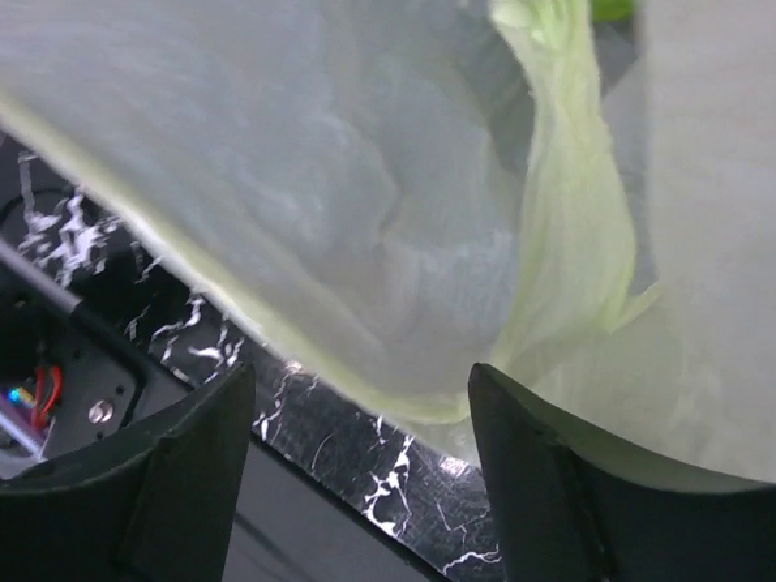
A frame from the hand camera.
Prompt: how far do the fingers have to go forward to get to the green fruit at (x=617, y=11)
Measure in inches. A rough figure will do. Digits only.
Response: 6

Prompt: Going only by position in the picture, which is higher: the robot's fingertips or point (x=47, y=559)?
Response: the robot's fingertips

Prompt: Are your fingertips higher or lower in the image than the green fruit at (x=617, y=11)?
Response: lower

